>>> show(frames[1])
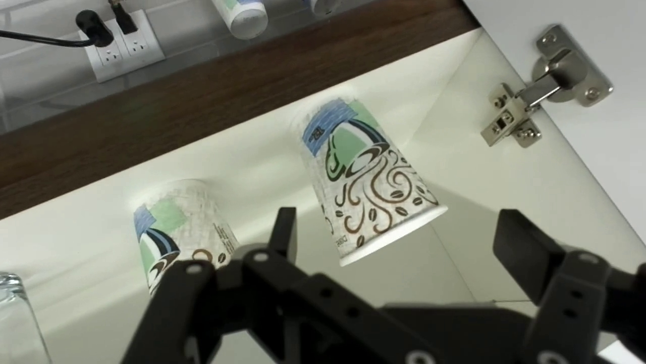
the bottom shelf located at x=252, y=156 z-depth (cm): 30.5
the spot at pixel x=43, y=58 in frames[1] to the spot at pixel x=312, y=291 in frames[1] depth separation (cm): 53.4
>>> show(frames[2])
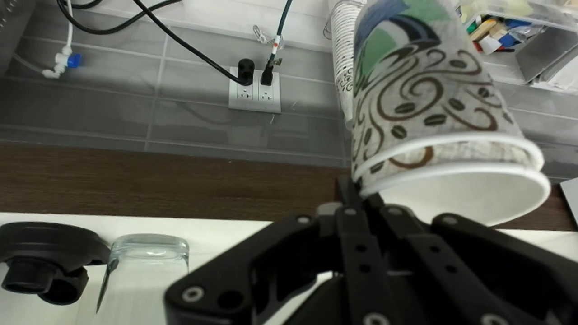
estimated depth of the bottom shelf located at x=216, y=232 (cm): 30.6
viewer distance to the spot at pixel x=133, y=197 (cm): 26.2
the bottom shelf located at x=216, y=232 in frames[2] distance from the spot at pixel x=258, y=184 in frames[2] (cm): 6.1
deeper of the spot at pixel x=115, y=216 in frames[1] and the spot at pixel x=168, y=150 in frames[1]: spot at pixel x=115, y=216 in frames[1]
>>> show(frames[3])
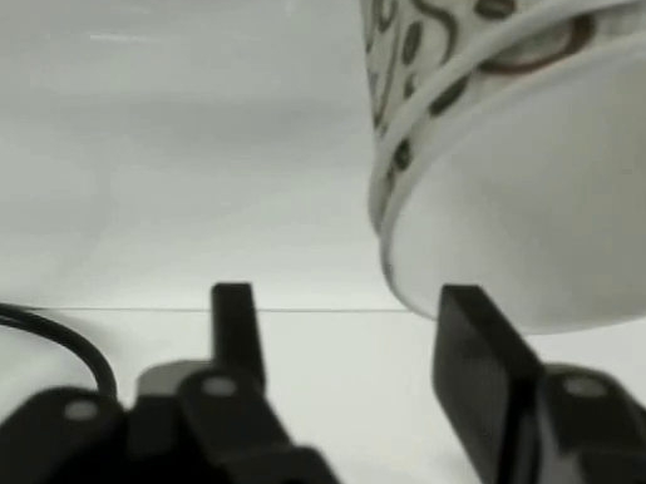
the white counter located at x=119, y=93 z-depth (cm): 30.6
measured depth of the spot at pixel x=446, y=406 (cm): 17.0
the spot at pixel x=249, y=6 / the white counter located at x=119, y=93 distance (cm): 5.6
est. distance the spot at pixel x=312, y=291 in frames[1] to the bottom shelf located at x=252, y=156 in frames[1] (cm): 22.6
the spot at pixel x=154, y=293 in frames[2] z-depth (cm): 29.2
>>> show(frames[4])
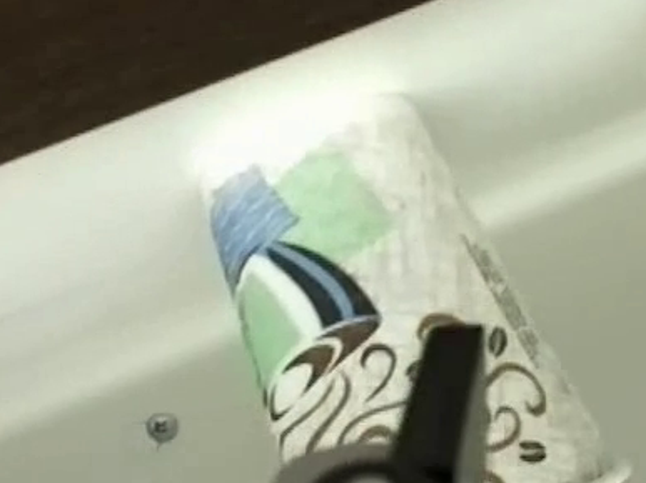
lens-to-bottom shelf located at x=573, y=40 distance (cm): 33.2
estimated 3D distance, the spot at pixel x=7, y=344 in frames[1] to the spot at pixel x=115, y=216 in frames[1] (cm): 11.4
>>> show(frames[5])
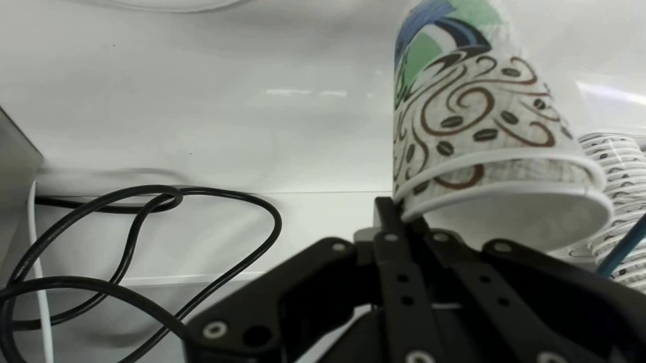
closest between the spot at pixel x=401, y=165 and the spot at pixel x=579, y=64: spot at pixel x=401, y=165
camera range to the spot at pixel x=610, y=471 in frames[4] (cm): 28.7
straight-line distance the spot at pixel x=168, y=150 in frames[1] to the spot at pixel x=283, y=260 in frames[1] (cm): 16.3
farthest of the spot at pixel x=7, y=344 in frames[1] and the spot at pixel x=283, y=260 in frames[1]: spot at pixel x=7, y=344 in frames[1]
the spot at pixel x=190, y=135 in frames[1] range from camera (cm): 24.7
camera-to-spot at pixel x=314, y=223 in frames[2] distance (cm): 12.2
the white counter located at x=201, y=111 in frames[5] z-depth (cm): 33.2
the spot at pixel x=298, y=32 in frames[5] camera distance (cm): 27.2
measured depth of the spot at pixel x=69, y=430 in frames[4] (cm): 56.9
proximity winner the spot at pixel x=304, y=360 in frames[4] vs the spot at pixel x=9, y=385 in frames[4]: spot at pixel x=304, y=360 in frames[4]
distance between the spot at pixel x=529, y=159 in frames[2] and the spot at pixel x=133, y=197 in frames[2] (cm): 25.7
